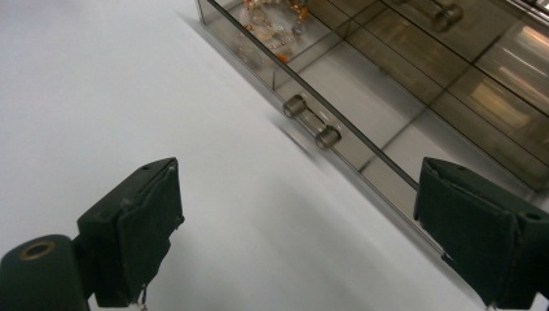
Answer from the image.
| far object the short cylindrical bar handle at pixel 311,121 vs pixel 110,79 | pixel 110,79 |
| pixel 64,100/pixel 517,66 farther from lens | pixel 64,100 |
| dist the short cylindrical bar handle at pixel 311,121 to pixel 110,79 | 5 inches |
| pixel 394,125 z distance from camera | 7 inches |
| depth to pixel 348,267 | 5 inches |
